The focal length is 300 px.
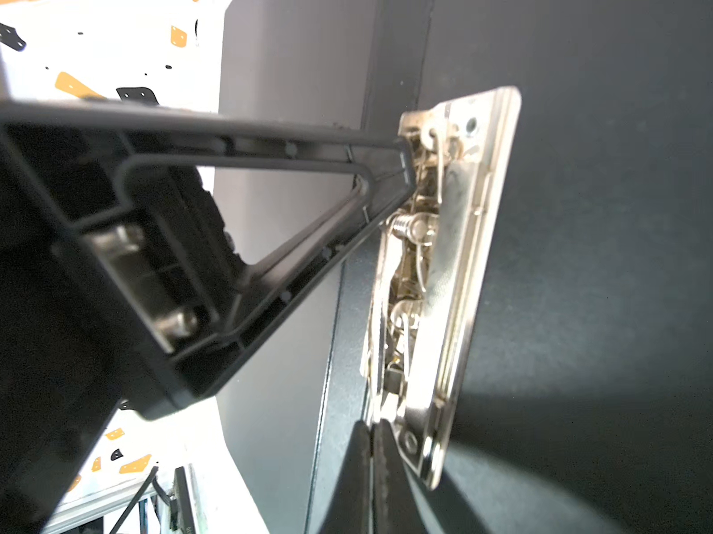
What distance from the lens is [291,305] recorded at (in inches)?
3.35

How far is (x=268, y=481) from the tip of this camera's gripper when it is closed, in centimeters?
11.3

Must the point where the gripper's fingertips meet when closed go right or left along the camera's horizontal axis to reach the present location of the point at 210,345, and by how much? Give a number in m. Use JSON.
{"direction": "left", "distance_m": 0.041}

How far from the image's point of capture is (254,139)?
0.072 metres

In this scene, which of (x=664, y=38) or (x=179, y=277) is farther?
(x=179, y=277)

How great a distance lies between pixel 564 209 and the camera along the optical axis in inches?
2.34

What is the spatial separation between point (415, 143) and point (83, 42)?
1.658ft

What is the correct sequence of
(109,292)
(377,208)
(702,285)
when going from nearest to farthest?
(702,285), (109,292), (377,208)

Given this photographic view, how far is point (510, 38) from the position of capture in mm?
67

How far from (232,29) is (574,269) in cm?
29.1

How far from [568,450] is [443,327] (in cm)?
3.5

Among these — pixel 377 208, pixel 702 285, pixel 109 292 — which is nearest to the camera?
pixel 702 285

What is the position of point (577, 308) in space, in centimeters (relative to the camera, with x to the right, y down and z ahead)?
(4.5, 0.8, 5.8)

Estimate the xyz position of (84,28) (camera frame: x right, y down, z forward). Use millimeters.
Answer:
(-325, -270, 376)

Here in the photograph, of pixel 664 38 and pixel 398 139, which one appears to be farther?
pixel 398 139

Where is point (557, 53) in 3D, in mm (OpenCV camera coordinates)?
(42, -42, 60)

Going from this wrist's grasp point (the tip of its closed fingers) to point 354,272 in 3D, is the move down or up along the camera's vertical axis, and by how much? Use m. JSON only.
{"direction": "up", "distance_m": 0.048}

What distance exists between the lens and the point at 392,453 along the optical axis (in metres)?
0.077

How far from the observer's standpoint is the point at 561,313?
6.0 cm

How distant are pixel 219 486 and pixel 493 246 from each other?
321 millimetres

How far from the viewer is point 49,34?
1.198ft

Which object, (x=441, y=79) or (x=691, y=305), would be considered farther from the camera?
(x=441, y=79)

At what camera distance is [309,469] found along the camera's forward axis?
137 mm

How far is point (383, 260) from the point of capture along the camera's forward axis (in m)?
0.097

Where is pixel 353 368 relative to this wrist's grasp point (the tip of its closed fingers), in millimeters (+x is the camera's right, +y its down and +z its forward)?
(-5, -14, 17)

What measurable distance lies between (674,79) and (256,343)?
10.0 centimetres
